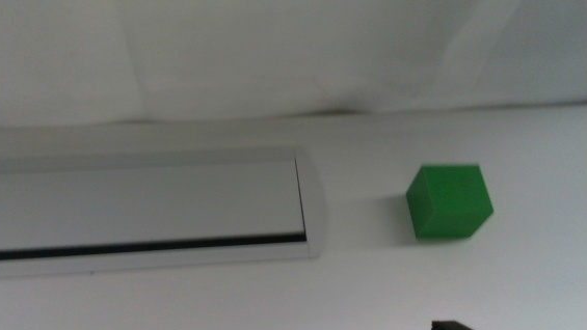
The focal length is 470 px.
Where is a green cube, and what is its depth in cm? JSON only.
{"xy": [450, 201], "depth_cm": 39.6}
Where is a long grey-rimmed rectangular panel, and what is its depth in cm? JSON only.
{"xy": [132, 212], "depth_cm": 44.5}
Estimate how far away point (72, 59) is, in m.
0.405
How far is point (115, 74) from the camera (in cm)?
42.2
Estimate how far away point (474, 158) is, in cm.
47.8
